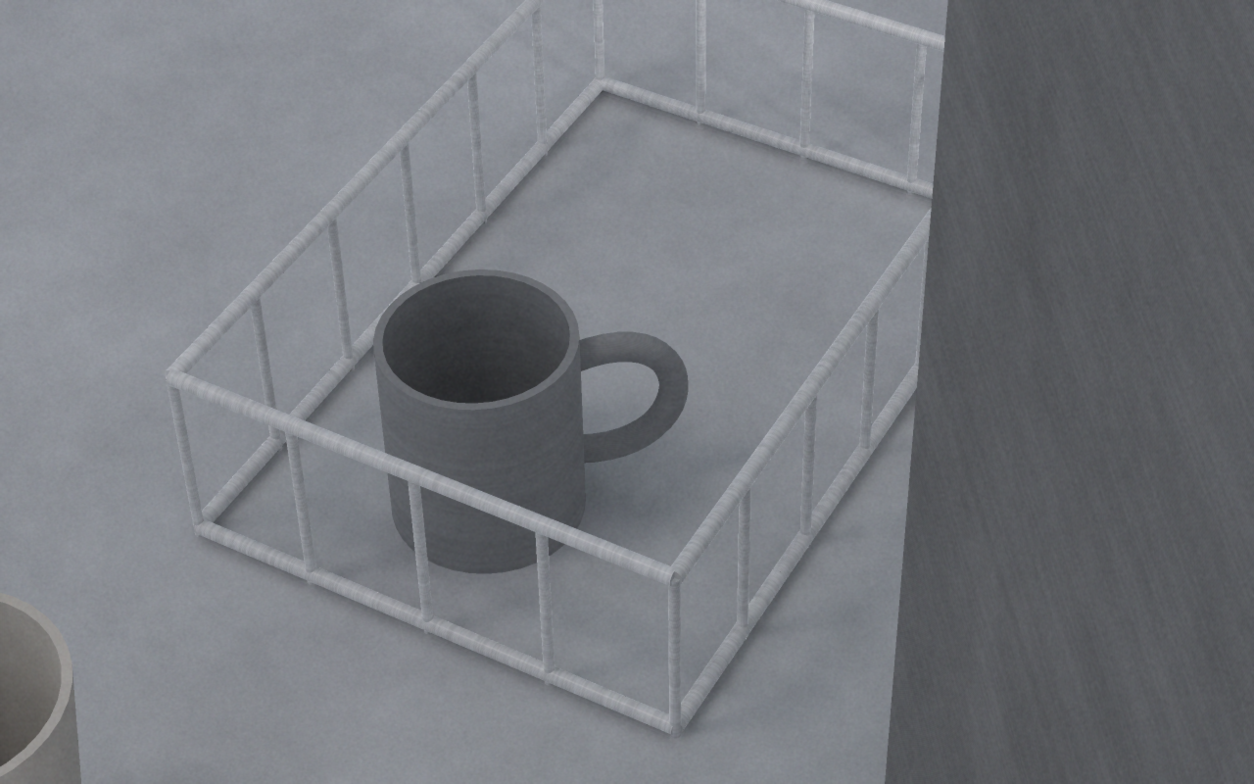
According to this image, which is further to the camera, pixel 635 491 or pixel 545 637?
pixel 635 491

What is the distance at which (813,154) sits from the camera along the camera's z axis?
1051 mm

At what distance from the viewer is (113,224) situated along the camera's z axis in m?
1.035

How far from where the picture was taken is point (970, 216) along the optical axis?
60.7 cm

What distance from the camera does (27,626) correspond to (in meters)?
0.755

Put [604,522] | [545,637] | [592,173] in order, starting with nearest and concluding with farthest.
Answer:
[545,637] < [604,522] < [592,173]

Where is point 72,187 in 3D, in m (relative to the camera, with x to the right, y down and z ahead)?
(-0.216, -0.080, 1.051)

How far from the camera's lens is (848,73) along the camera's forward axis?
1095mm

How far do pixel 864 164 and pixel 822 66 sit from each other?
0.072 m

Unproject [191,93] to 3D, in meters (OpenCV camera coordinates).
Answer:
(-0.177, -0.121, 1.093)

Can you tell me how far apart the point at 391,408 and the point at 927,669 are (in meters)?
0.227

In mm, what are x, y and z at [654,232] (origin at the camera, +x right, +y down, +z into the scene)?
(11, -61, 1026)

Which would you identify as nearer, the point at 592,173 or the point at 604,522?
the point at 604,522

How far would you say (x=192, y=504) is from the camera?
0.905 meters

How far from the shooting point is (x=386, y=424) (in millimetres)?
881

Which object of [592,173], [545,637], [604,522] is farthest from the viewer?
[592,173]

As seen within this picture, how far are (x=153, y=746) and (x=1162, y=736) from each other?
1.446ft

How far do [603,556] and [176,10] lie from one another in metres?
0.430

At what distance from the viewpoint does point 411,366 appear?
90.7cm

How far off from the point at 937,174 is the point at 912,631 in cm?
15.0

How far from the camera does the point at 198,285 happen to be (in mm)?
1009

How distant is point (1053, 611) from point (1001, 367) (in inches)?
2.27
